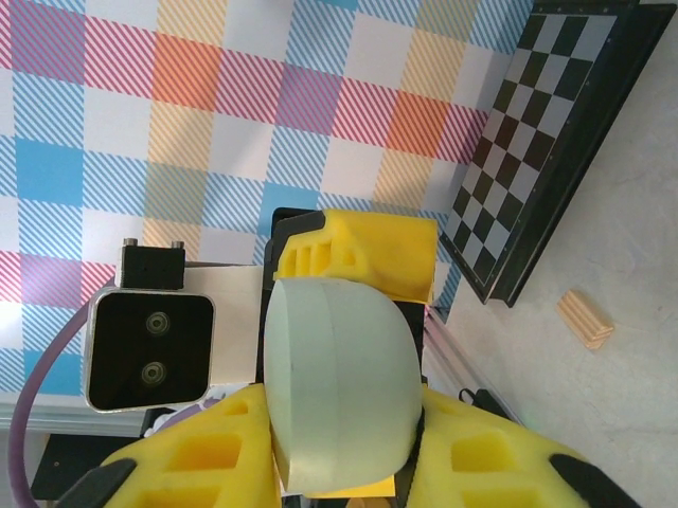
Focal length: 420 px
Can you tell how far the case located at x=339, y=392 is from the camera? Reply in plain English.
The estimated depth of the case located at x=339, y=392 from the camera is 68mm.

Is pixel x=417, y=481 located more distant from the camera compared to pixel x=212, y=207?
no

Pixel x=593, y=60 is how far from the camera? Reply in plain English.
Relative to the camera, pixel x=593, y=60 sits at a depth of 417mm.

